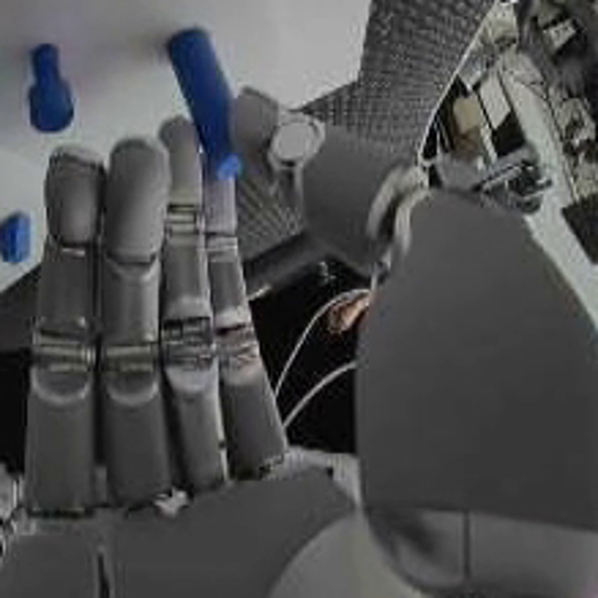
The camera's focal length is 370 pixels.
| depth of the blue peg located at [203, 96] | 11cm |
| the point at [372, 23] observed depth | 17cm |
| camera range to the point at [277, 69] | 17cm |
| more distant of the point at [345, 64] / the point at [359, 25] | the point at [345, 64] |
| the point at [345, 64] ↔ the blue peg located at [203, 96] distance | 12cm |
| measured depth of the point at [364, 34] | 17cm |
